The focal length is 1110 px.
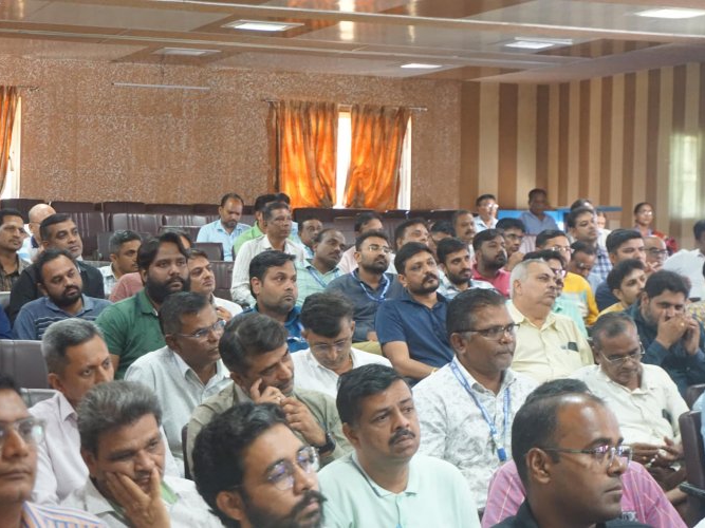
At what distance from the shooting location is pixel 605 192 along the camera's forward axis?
50.9 feet

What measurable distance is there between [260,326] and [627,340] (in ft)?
4.90

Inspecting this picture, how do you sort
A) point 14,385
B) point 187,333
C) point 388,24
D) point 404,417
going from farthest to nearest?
1. point 388,24
2. point 187,333
3. point 404,417
4. point 14,385

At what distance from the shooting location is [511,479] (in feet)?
8.97

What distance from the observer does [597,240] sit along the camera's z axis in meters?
9.40

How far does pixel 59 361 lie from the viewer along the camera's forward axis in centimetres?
318

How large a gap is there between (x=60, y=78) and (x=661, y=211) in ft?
26.4

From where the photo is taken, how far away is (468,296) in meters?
3.64

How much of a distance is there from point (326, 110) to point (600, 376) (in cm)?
1205

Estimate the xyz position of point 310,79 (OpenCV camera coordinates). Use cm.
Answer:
(-60, -263, 1578)

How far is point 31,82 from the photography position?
14486 millimetres

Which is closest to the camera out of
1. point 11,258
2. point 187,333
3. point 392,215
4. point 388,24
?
point 187,333

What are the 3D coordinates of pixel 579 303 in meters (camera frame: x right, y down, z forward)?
(1.34, 0.23, 6.56)

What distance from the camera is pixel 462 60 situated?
45.0 ft

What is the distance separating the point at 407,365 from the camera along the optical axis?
487 centimetres

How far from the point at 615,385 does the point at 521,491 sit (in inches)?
57.5

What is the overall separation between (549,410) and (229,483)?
702mm

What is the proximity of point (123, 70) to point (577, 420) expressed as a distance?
13.4 m

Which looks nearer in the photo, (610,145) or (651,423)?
(651,423)

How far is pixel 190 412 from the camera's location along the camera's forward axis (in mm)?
3743

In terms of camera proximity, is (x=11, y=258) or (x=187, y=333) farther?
(x=11, y=258)

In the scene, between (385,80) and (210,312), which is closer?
(210,312)

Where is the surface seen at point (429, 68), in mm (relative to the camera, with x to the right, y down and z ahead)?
(1026, -2607, 14744)
